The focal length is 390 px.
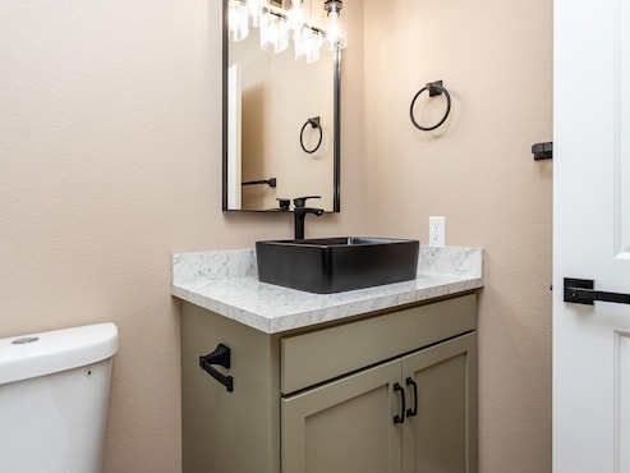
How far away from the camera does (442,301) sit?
1304 mm

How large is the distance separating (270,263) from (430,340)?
1.81ft

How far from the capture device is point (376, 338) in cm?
109

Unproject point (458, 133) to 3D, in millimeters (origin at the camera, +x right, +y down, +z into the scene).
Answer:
(522, -377, 1468)

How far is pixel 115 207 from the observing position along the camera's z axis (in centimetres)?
114

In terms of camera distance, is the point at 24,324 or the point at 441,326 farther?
the point at 441,326

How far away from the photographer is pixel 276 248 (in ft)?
4.05

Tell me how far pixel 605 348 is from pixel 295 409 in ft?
2.48

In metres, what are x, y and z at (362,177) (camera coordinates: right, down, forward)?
(0.21, -0.27, 1.80)

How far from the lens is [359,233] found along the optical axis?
1.80 meters

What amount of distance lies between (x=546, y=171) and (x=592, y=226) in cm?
34

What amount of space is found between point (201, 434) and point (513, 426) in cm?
102

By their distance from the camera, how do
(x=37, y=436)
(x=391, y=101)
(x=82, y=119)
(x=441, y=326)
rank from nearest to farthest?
(x=37, y=436)
(x=82, y=119)
(x=441, y=326)
(x=391, y=101)

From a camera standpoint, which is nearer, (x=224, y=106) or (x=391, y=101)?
(x=224, y=106)

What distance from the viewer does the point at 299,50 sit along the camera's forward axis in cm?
154

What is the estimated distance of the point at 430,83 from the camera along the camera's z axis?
1525 mm

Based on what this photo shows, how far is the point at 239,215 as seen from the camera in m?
1.42

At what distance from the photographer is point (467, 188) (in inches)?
57.3

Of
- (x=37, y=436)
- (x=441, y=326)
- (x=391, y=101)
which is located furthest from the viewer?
(x=391, y=101)

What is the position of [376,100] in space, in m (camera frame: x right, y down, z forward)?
(0.27, -0.60, 1.75)

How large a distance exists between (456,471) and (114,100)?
1621 mm

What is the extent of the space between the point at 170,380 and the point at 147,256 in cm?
41

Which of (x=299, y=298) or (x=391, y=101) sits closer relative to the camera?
(x=299, y=298)
